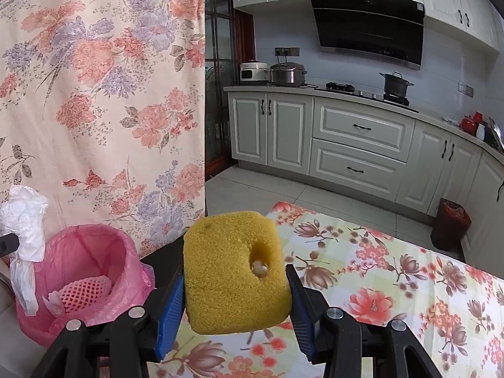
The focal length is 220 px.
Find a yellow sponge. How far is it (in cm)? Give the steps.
Position in the image: (228, 273)
Opposite edges: (185, 281), (284, 264)
Span in pixels = √((284 − 185)² + (281 − 264)²) = 100 px
Actual span ≈ 5.0 cm
Distance = focal length × actual span / span in pixels = 220 × 5.0 / 100 = 11.0 cm
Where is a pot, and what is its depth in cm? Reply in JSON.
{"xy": [395, 85], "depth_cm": 108.7}
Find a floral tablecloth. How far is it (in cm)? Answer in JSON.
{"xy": [397, 302], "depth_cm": 26.2}
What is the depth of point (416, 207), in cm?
125.4
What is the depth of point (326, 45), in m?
1.372
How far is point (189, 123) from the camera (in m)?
0.589
